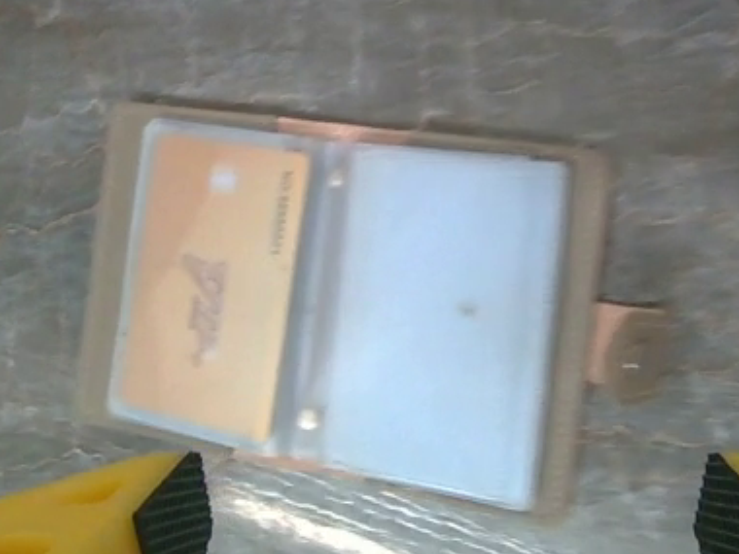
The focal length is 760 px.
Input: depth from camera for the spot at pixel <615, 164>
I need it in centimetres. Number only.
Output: 20.1
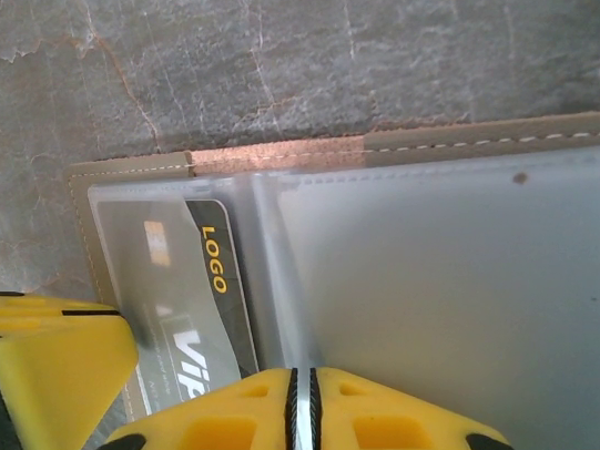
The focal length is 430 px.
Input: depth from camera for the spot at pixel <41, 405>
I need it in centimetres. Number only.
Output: 9.3
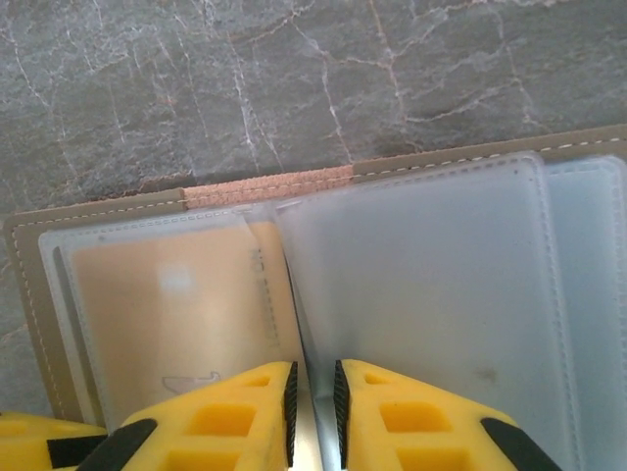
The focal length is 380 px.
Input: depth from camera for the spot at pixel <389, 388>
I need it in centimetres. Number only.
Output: 7.4
